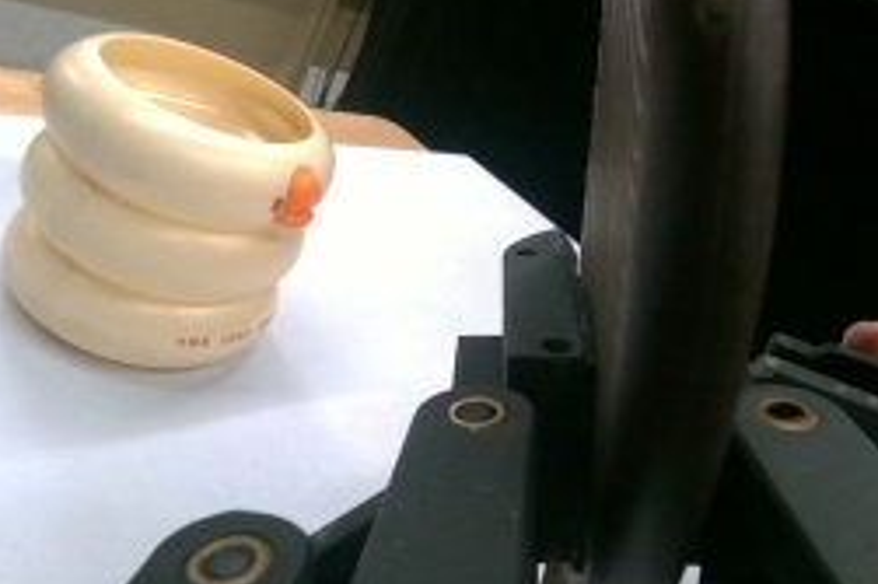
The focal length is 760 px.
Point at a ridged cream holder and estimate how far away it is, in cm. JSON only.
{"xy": [180, 152], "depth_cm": 24.2}
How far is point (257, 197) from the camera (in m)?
0.259
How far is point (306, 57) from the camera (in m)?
1.919
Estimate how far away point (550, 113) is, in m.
1.446
